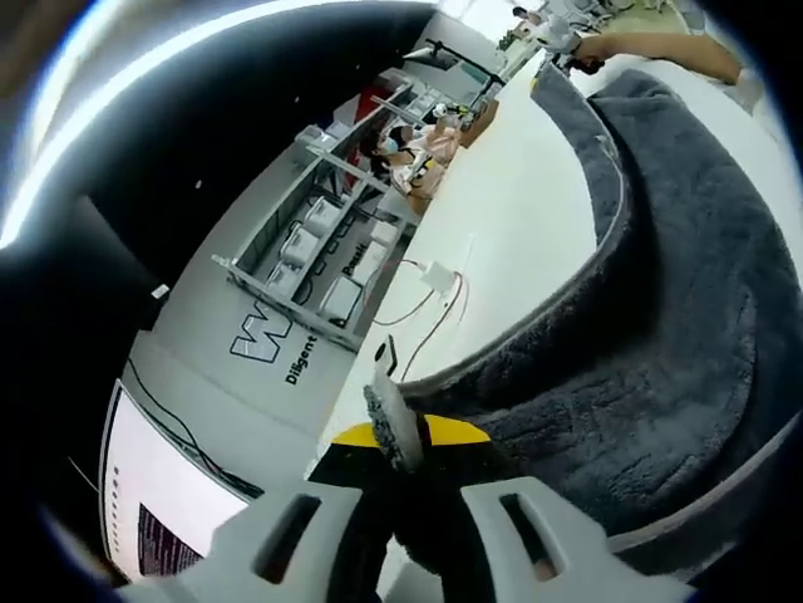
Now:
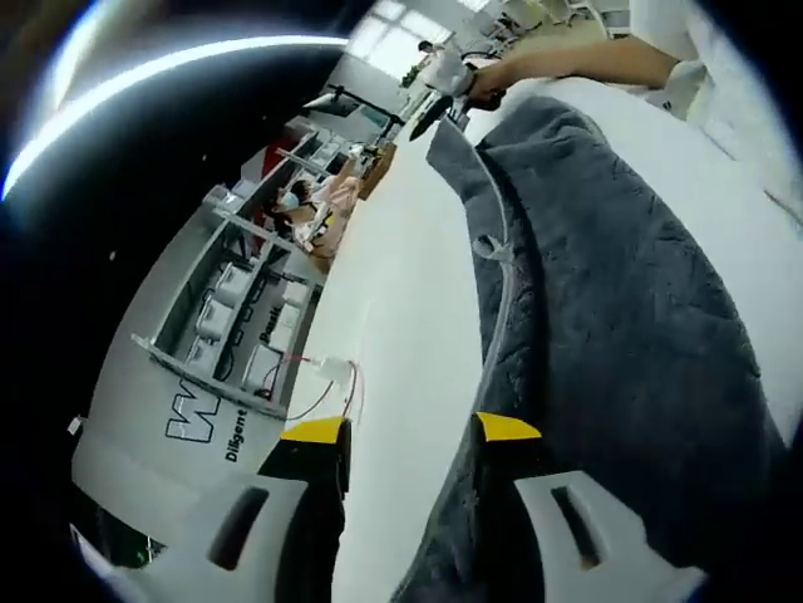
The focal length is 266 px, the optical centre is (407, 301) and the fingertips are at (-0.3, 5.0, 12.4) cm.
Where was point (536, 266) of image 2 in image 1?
[638, 184]
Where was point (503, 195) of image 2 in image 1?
[610, 132]
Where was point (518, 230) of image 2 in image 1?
[625, 159]
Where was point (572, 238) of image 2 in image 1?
[665, 169]
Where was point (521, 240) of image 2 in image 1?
[627, 165]
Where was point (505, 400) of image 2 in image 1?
[613, 262]
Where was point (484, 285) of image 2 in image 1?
[597, 199]
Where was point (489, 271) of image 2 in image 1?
[602, 189]
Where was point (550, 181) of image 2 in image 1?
[647, 129]
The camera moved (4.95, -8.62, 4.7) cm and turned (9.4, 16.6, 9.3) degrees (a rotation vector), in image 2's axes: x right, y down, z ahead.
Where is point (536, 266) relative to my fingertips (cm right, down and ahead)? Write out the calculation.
Same point in image 1: (638, 184)
Lens distortion: too large to triangulate
Estimated depth ≈ 20.0 cm
Right of the camera ≈ 10.7 cm
Down from the camera ≈ -2.8 cm
From the fingertips = (right, down, depth) - fingertips = (10.7, -2.8, 20.0) - (-0.3, 5.0, 12.4) = (11.0, -7.8, 7.6) cm
Between the fingers? no
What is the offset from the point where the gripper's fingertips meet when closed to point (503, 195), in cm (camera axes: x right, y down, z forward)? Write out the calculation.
Same point in image 1: (610, 132)
Lens distortion: too large to triangulate
Estimated depth ≈ 25.7 cm
Right of the camera ≈ 10.4 cm
Down from the camera ≈ -11.4 cm
From the fingertips = (right, down, depth) - fingertips = (10.4, -11.4, 25.7) - (-0.3, 5.0, 12.4) = (10.7, -16.4, 13.3) cm
Between the fingers? no
